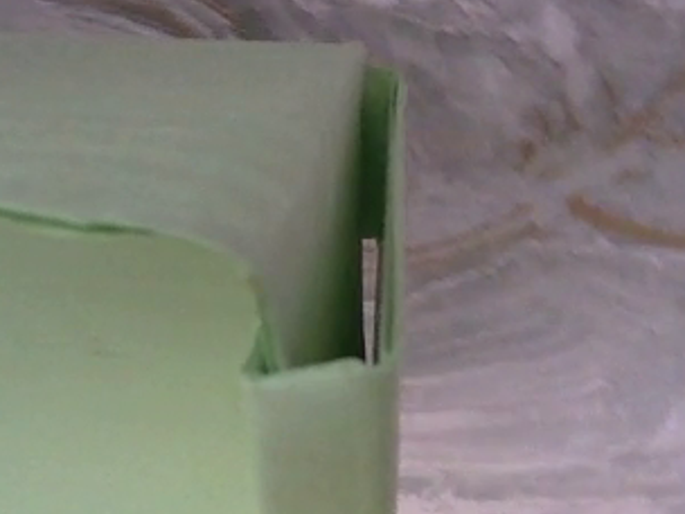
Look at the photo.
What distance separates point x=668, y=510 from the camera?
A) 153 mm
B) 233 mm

A)

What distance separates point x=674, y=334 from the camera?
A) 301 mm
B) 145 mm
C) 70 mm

B)

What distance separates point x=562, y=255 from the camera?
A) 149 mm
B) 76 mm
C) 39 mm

A)

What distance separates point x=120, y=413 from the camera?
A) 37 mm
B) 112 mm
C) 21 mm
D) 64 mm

B)

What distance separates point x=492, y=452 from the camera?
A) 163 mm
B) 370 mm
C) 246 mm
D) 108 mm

A)

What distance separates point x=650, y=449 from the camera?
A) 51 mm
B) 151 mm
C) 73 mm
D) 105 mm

B)

